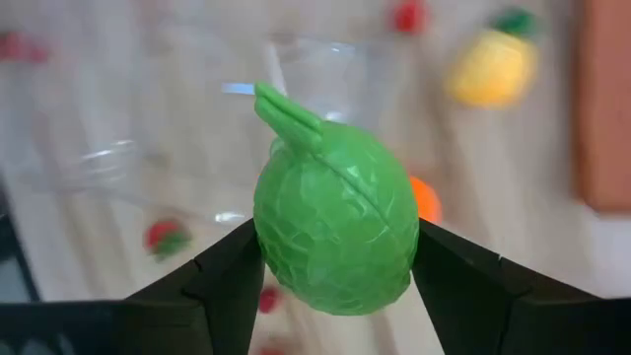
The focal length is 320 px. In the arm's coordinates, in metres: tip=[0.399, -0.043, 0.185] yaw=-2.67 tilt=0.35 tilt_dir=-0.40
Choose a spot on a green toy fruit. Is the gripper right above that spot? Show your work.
Green toy fruit: pixel (336, 217)
Where the gripper would land: (346, 232)
Error right in the picture: about 0.002 m
Error up in the picture: about 0.013 m
Picture right, in the arm's axes = (cos(yaw), sin(yaw)) = (cos(-2.67), sin(-2.67)) = (-0.891, -0.454)
Picture up, in the arm's axes = (-sin(yaw), cos(yaw)) = (0.454, -0.891)
Move = error right * picture right + error up * picture up = 0.002 * (-0.891, -0.454) + 0.013 * (0.454, -0.891) = (0.004, -0.012) m
Target = tip + move = (0.399, -0.043) + (0.004, -0.012) = (0.403, -0.055) m
Length of the move = sqrt(0.004^2 + (-0.012)^2) = 0.013 m
Lined up (within 0.02 m)? 0.013 < 0.02, so yes
